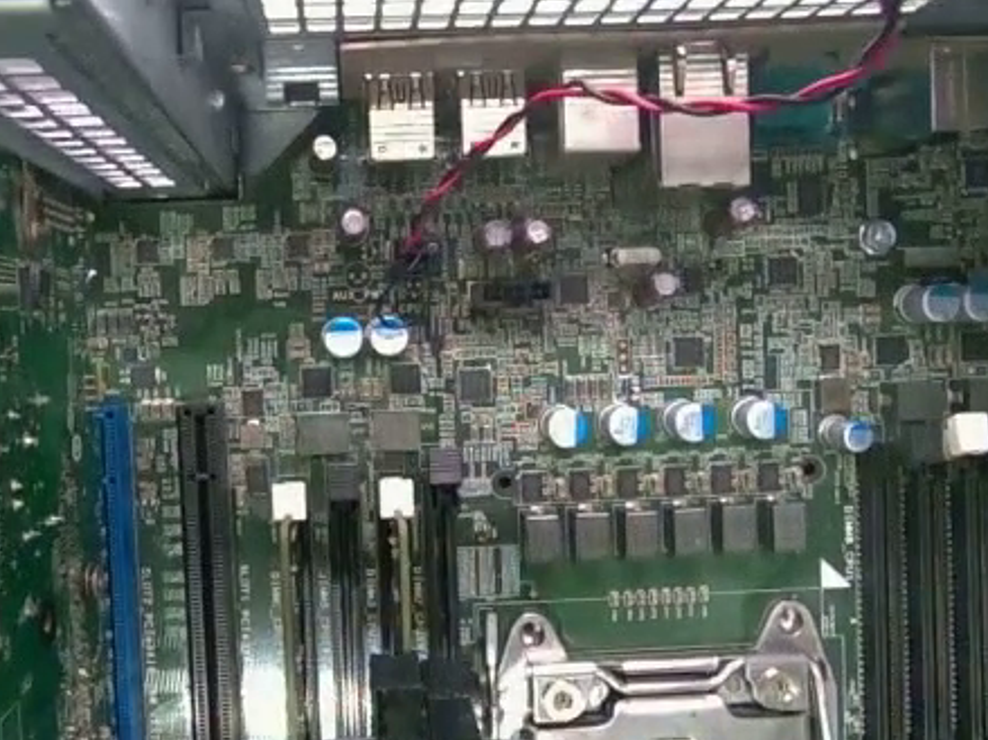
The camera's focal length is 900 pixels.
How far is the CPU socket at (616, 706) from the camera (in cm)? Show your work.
Real size ≈ 7.4 cm
Opposite edges: (496, 706), (838, 706)
Apparent size = 838 - 496 = 342 px
Depth = focal length · real size / apparent size = 900 · 7.4 / 342 = 19.5 cm
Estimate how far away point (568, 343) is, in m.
0.190
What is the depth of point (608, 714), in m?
0.186
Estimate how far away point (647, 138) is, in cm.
16.4
